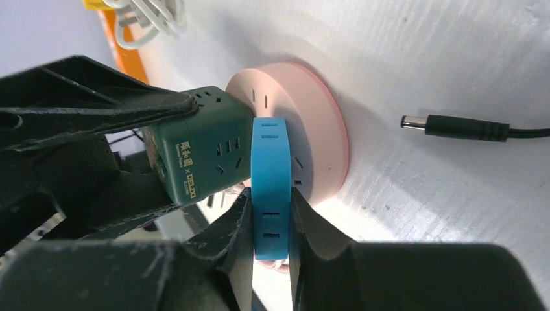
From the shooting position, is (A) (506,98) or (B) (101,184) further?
(B) (101,184)

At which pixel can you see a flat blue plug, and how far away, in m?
(270, 162), 0.115 m

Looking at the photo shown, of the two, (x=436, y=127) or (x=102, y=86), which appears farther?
(x=102, y=86)

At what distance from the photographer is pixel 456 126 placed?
104 millimetres

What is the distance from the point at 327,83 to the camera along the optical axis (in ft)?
0.52

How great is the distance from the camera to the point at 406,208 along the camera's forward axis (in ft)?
0.47

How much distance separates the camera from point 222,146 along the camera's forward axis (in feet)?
0.55

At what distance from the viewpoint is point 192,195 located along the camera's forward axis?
17.1 centimetres

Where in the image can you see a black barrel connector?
(454, 127)

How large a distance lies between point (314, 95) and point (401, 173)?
0.06 m

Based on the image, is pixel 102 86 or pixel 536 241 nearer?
pixel 536 241

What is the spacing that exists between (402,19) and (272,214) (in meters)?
0.10

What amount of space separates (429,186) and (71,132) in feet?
0.56

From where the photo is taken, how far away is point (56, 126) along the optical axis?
13.0 cm

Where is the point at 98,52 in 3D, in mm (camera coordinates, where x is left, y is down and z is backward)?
(433, -260, -679)

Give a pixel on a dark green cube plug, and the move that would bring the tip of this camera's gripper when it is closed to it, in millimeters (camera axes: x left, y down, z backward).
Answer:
(194, 155), offset (45, -19, -10)

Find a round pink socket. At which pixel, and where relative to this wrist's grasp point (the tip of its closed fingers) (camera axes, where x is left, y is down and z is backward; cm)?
(311,129), offset (-2.0, -3.3, 0.4)

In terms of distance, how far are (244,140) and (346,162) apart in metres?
0.06

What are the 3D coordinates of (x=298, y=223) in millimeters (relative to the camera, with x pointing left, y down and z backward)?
(-8, 22, -93)

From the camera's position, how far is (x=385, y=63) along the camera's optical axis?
12.7cm

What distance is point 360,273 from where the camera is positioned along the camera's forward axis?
0.104 ft
